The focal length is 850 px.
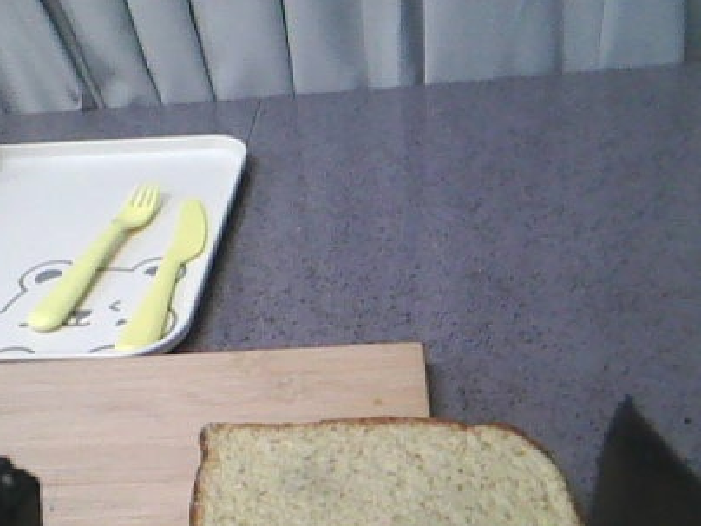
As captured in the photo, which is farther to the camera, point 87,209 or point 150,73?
point 150,73

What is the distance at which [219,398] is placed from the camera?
0.395 meters

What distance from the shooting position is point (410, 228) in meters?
0.540

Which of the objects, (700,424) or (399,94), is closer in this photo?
(700,424)

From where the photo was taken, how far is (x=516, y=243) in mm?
517

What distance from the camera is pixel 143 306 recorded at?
47.5cm

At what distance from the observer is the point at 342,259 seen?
1.689ft

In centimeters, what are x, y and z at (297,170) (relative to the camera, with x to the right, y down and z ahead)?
(-3.8, -6.6, 61.7)

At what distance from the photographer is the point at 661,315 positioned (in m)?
0.452

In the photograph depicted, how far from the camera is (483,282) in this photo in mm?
487

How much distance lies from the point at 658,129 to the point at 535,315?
0.240 metres

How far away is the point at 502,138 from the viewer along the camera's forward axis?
2.084ft

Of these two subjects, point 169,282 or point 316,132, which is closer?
point 169,282

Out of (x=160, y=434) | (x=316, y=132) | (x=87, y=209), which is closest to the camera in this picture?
(x=160, y=434)

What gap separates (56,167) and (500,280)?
1.170ft

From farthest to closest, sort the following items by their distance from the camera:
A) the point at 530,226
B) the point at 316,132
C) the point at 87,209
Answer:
the point at 316,132 → the point at 87,209 → the point at 530,226

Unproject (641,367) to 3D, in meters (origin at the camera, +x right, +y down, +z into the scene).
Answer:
(0.138, 0.050, 0.420)

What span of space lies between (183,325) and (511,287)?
181mm

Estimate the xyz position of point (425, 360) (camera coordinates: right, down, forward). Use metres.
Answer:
(0.038, 0.049, 0.434)

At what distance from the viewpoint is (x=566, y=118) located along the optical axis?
2.149ft

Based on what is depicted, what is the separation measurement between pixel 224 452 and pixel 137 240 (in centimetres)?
23.6

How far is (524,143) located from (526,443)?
0.332 metres

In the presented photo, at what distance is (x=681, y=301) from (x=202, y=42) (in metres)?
0.446
